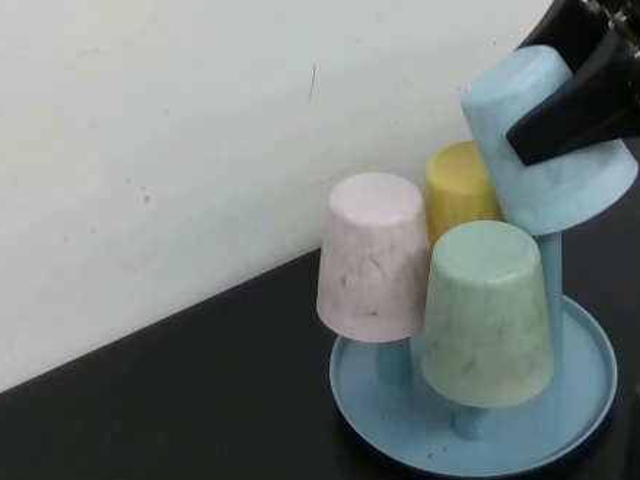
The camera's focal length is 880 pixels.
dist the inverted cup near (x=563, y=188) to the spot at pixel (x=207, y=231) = 0.32 m
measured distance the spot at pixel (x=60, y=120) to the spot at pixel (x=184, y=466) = 0.24 m
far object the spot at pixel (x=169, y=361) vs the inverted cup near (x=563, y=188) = the spot at pixel (x=169, y=361)
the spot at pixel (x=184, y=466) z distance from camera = 0.57 m
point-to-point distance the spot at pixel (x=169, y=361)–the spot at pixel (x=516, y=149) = 0.32 m
